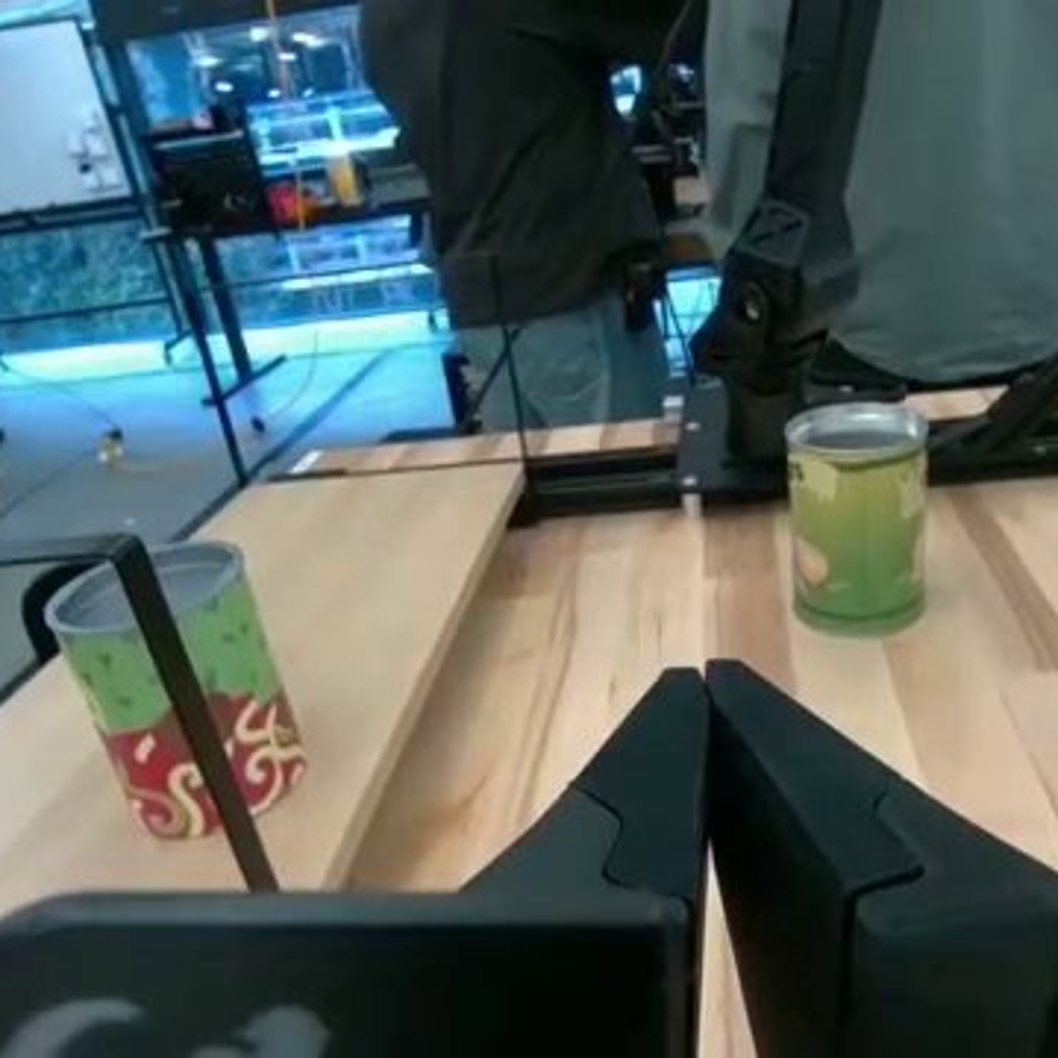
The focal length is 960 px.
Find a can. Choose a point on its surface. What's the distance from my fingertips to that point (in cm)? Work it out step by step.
Where the fingertips would meet: pixel (697, 704), depth ≈ 11.0 cm
Can: pixel (856, 442), depth ≈ 44.8 cm
Ahead = object depth − fingertip depth = 44.8 − 11.0 = 33.8 cm
Right of the fingertips ≈ 10.7 cm
Down from the fingertips ≈ -6.4 cm
Total distance = √(ahead² + right² + down²) = √(33.8² + 10.7² + (-6.4)²) = 36.0 cm
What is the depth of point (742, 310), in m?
0.573
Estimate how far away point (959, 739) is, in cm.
39.7
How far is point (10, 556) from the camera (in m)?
0.218
